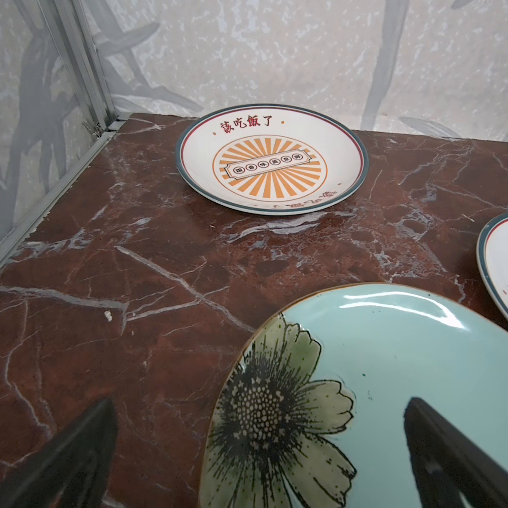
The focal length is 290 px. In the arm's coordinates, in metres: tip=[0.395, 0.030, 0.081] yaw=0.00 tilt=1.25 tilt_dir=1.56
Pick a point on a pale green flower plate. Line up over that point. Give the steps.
Pale green flower plate: pixel (306, 441)
Where the gripper would land: (260, 455)
Offset right in the picture ≈ 0.023 m
Offset up in the picture ≈ 0.007 m
Picture right, in the arm's axes = (cos(yaw), sin(yaw)) = (cos(0.00), sin(0.00)) = (1.000, 0.000)
Picture up, in the arm's axes = (-sin(yaw), cos(yaw)) = (0.000, 1.000)
Move = offset right × picture right + offset up × picture up = 0.023 × (1.000, 0.000) + 0.007 × (0.000, 1.000) = (0.023, 0.007) m
Target = tip + move = (0.395, 0.030) + (0.023, 0.007) = (0.418, 0.037) m
Distance to move = √(0.023² + 0.007²) = 0.024 m
Lined up already (within 0.02 m)? 0.024 ≥ 0.02, so no
